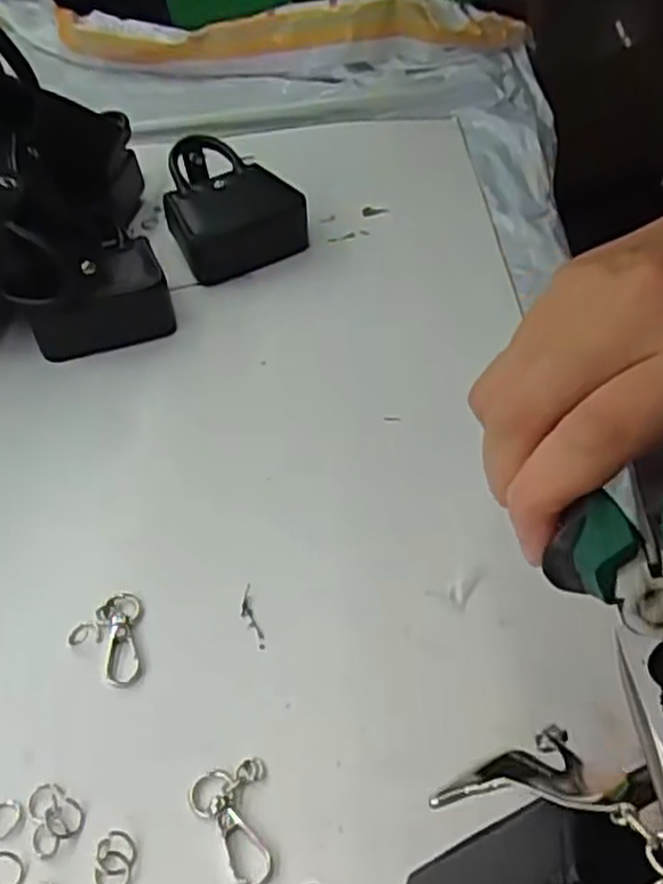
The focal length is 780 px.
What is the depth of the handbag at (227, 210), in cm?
49.5
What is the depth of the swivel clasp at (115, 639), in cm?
30.6
